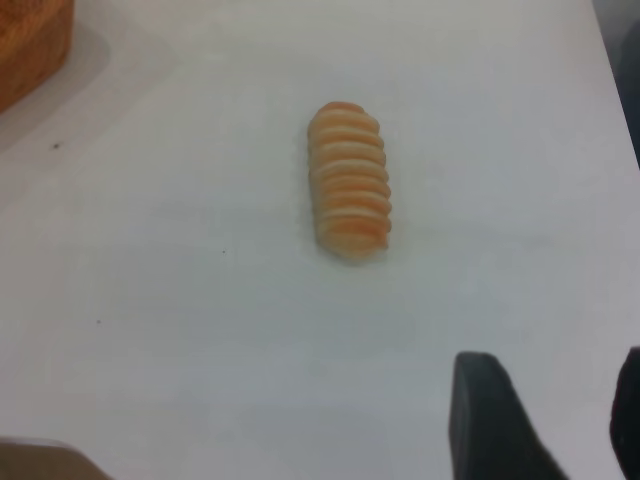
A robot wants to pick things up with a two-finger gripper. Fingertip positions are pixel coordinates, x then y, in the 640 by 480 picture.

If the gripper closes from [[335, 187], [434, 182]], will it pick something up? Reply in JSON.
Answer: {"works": false, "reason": "finger_hits_object"}

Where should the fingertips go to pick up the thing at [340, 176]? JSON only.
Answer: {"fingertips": [[297, 185], [398, 183]]}

